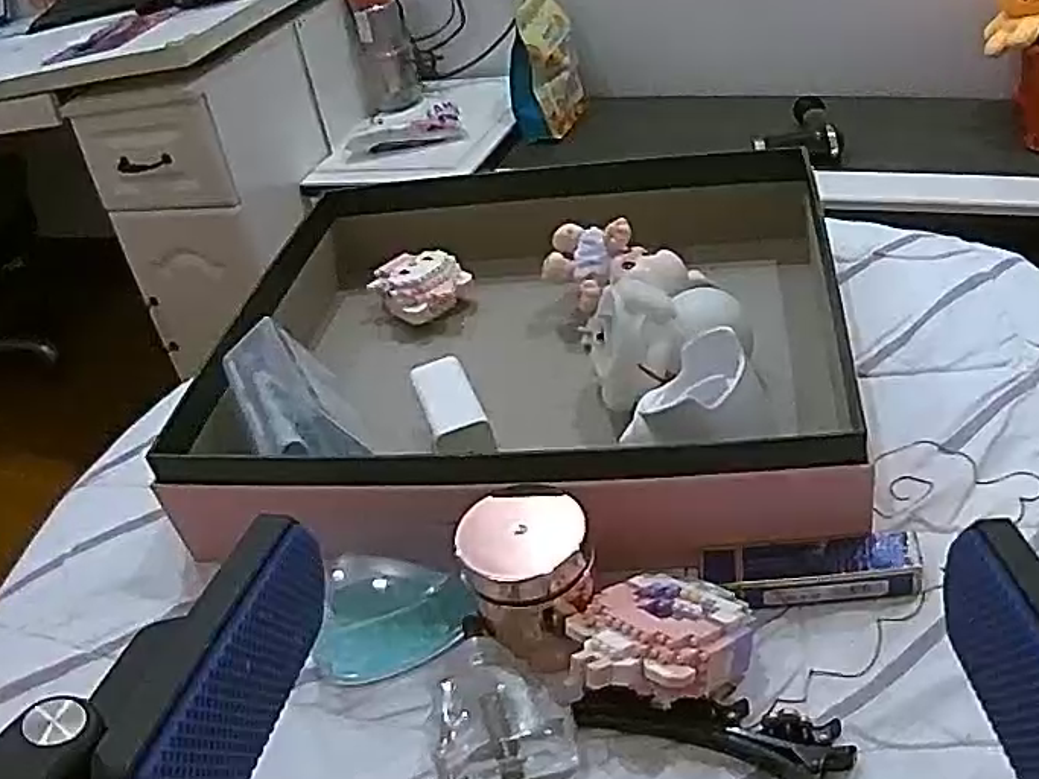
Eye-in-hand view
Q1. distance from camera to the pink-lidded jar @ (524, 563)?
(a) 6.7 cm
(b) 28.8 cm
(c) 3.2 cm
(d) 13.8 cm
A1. b

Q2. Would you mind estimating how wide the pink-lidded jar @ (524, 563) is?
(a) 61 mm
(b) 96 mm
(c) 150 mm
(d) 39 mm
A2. d

